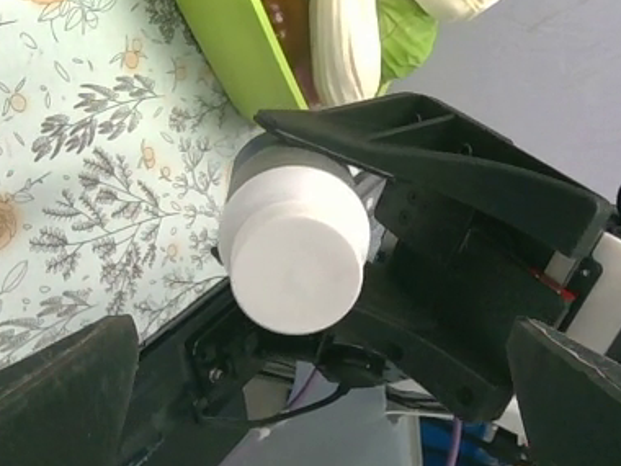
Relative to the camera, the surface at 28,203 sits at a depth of 34.7 cm.
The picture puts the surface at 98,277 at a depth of 39.3 cm.
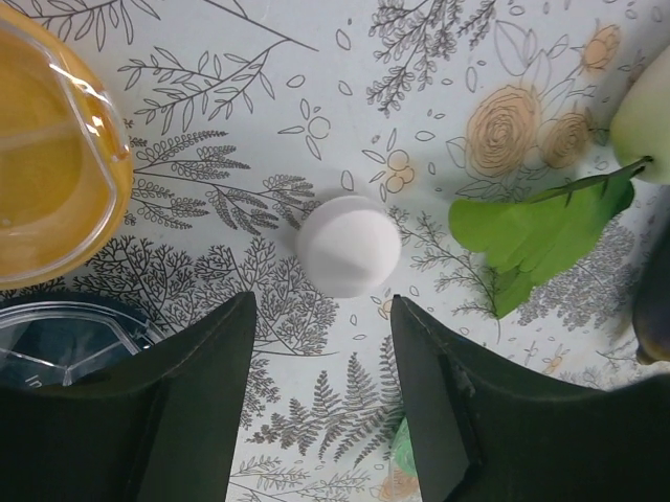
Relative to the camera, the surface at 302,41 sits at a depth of 13.0 cm.
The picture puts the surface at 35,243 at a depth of 11.6 cm.
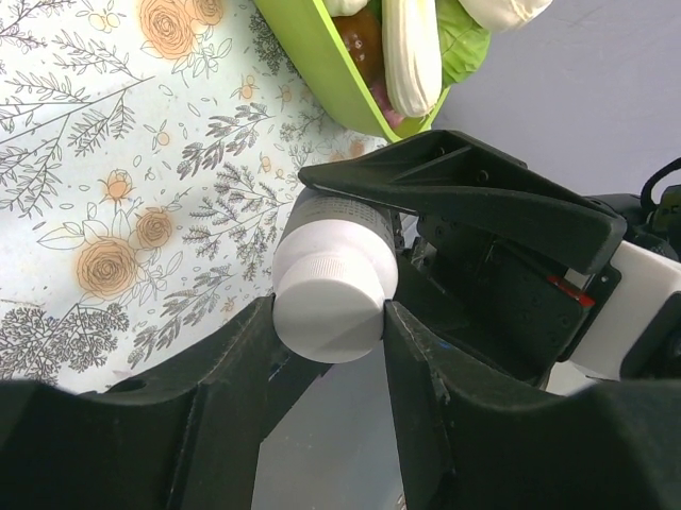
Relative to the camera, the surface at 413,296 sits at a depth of 21.1 cm.
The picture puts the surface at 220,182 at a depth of 33.8 cm.
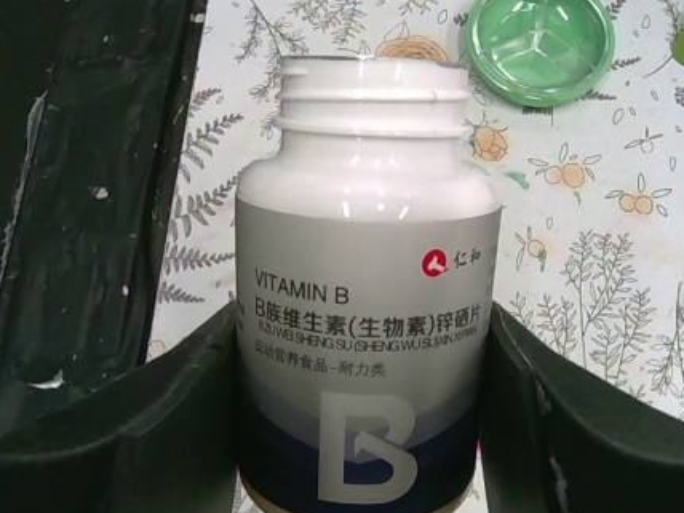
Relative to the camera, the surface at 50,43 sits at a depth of 33.8 cm.
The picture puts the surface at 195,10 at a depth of 34.1 cm.
